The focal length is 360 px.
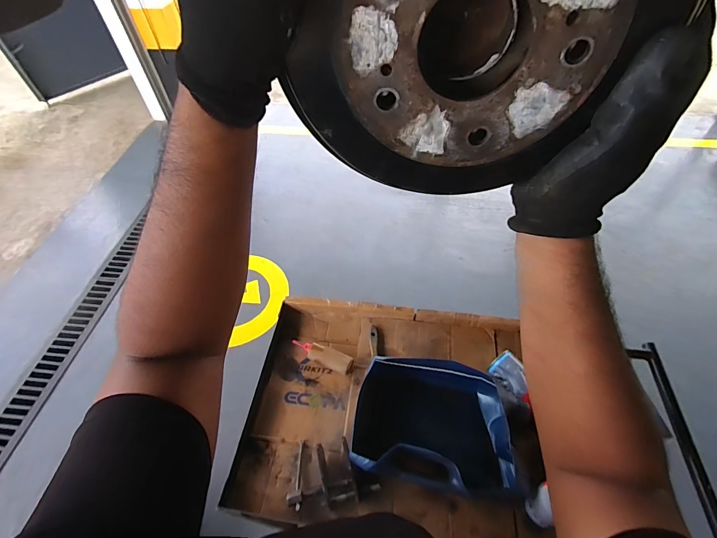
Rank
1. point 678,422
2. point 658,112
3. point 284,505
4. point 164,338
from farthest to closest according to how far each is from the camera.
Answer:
point 678,422, point 284,505, point 164,338, point 658,112

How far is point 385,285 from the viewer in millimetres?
2132

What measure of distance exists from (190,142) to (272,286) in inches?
75.33

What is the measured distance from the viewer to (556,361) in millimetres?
305

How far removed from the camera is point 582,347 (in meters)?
0.289

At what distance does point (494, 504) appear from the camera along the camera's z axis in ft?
2.260

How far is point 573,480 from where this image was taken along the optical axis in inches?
12.36

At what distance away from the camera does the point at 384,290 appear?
211.6 centimetres

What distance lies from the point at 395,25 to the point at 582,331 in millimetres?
257

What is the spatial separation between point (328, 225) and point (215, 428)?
2155mm

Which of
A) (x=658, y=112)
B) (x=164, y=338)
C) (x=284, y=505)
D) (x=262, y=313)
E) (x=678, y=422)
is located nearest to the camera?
(x=658, y=112)

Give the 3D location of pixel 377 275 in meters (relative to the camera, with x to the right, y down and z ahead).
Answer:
(0.116, 0.040, 2.171)

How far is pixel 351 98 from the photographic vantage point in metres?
0.231

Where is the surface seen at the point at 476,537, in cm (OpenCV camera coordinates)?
(21.6, 49.2, 65.8)

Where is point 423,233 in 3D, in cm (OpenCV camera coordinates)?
(40.4, -22.0, 224.5)

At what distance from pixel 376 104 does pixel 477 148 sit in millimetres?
77

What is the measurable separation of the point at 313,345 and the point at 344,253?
1.442m

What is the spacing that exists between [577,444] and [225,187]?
35.7 cm

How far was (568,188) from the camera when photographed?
0.800 feet

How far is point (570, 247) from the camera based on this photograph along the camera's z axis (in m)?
0.273

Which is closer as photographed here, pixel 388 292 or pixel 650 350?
pixel 650 350

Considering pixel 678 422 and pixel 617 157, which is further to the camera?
pixel 678 422

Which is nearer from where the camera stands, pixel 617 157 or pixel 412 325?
pixel 617 157
